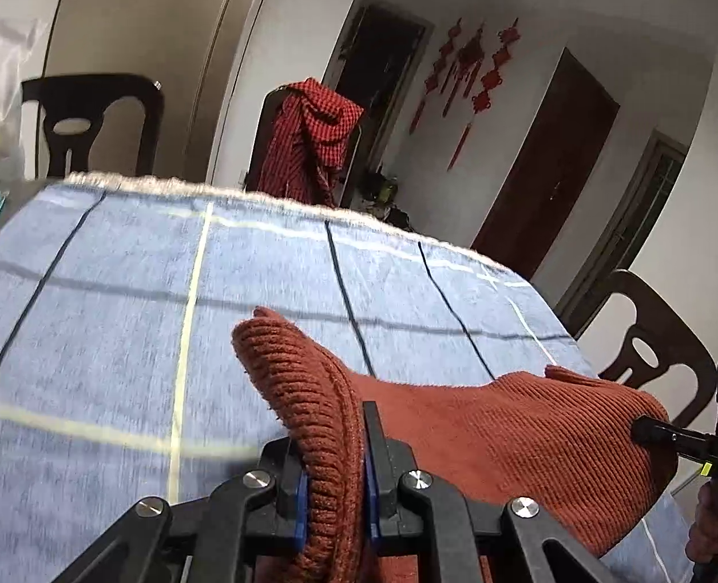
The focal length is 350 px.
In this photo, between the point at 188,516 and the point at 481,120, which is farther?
the point at 481,120

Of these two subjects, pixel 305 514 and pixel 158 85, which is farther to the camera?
pixel 158 85

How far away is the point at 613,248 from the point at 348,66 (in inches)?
114.24

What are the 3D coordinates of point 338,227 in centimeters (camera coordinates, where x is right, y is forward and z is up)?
(-3.0, 51.2, 9.5)

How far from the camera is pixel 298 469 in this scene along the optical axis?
0.270ft

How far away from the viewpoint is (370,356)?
0.341m

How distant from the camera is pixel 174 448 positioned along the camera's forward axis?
18.9 cm

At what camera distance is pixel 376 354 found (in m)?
0.348

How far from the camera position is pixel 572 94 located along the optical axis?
77.58 inches

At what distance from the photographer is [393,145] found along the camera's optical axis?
346.8 cm

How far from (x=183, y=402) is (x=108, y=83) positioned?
0.668 meters

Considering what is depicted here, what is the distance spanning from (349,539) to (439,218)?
9.412 ft

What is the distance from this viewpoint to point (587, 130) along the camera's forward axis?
2.208 m

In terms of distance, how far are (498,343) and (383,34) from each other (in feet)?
11.466

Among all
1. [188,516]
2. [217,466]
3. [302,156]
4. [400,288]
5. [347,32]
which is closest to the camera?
[188,516]

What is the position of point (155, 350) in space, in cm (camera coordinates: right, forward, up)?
(-16.3, 24.6, -4.5)

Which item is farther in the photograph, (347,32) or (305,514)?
(347,32)

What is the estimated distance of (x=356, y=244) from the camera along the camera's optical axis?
0.500 metres

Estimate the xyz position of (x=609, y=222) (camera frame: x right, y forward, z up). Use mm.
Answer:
(2105, 2382, 617)

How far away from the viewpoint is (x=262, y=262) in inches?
15.80

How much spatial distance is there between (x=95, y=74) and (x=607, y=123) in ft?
10.879

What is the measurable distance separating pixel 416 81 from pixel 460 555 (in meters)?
3.833

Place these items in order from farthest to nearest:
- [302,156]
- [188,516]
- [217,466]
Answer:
[302,156]
[217,466]
[188,516]
